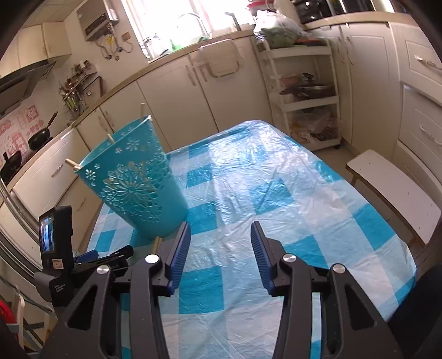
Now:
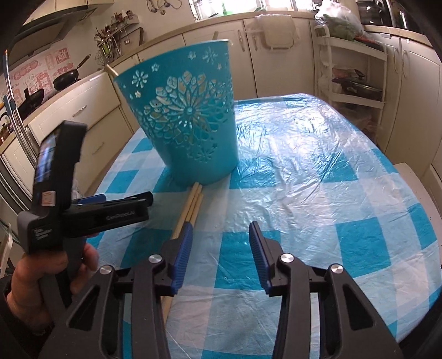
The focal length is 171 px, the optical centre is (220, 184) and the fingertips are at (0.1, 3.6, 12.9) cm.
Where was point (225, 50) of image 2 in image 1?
[146, 130]
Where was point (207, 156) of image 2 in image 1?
[156, 216]
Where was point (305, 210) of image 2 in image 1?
[241, 244]
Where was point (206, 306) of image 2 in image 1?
[175, 328]
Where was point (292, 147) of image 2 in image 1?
[232, 186]
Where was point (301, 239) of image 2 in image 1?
[238, 269]
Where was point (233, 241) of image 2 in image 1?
[187, 279]
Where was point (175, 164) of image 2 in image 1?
[137, 225]
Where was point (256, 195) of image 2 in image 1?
[202, 239]
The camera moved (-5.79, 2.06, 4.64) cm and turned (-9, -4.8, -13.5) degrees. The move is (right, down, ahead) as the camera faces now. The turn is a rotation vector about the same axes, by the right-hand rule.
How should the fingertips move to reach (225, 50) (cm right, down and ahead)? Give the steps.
Match in image 1: (146, 130)
Lens distortion: too large to triangulate
Depth ≈ 12.3 cm
Right of the camera ≈ 0.4 cm
Down from the camera ≈ -12.6 cm
From the fingertips = (right, down, depth) - fingertips = (0.4, -12.6, 12.3) - (0.1, 3.6, 12.9) = (0.3, -16.2, -0.6) cm
Is that point where the fingertips would close? no
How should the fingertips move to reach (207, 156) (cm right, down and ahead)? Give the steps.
Match in image 1: (156, 216)
Lens distortion: too large to triangulate
Depth ≈ 18.4 cm
Right of the camera = (x - centre x) × depth / focal length = (207 - 220) × 18.4 / 171 = -1.4 cm
Down from the camera = (y - centre y) × depth / focal length = (156 - 184) × 18.4 / 171 = -3.0 cm
From the fingertips = (right, down, depth) - fingertips = (-1.4, -3.0, 18.4) - (0.1, 3.6, 12.9) = (-1.5, -6.6, 5.5) cm
Is that point where the fingertips would close? no
